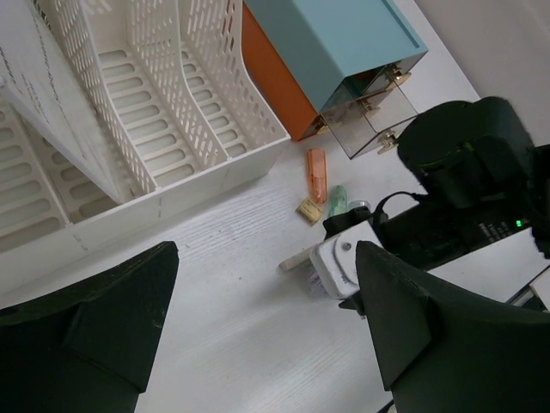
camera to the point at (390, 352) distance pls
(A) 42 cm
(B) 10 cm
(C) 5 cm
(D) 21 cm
B
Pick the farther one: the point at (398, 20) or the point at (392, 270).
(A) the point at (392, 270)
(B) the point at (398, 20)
B
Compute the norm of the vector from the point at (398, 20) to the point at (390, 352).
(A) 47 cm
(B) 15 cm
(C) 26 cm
A
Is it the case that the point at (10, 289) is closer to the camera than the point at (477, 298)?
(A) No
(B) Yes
A
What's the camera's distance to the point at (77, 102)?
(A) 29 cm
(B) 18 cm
A
